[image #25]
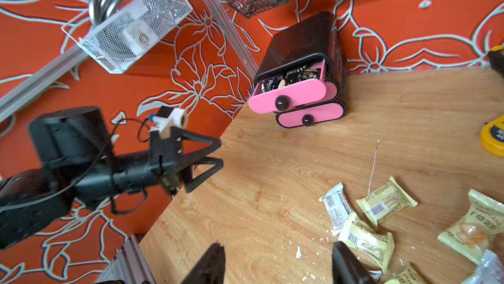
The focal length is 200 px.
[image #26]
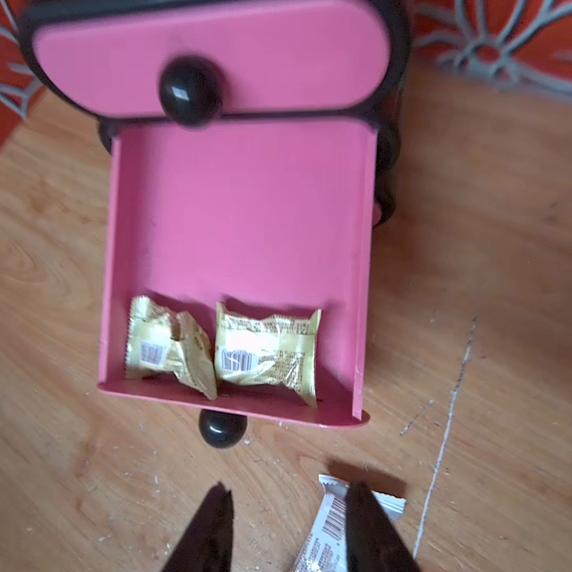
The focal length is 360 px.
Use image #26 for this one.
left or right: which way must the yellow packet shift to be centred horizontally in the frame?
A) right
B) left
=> A
